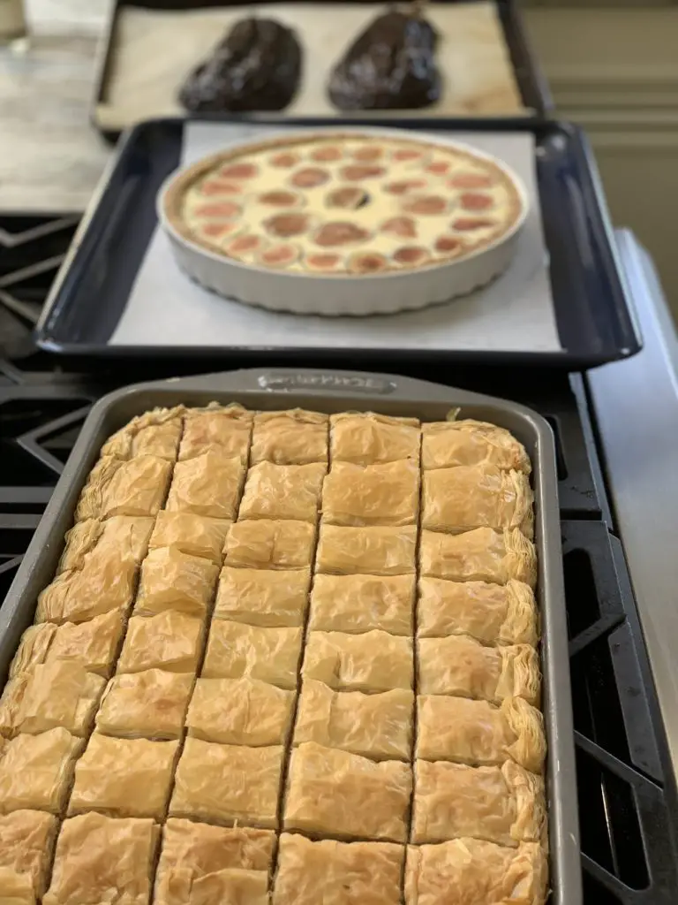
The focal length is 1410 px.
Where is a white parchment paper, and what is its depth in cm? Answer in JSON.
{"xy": [424, 329], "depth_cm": 97.0}
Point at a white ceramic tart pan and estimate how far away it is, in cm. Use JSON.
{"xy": [344, 221], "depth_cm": 103.2}
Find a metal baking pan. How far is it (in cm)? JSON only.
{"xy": [135, 227], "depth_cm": 108.1}
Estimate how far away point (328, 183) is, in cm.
108.0
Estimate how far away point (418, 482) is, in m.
0.828
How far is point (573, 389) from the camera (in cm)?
93.1
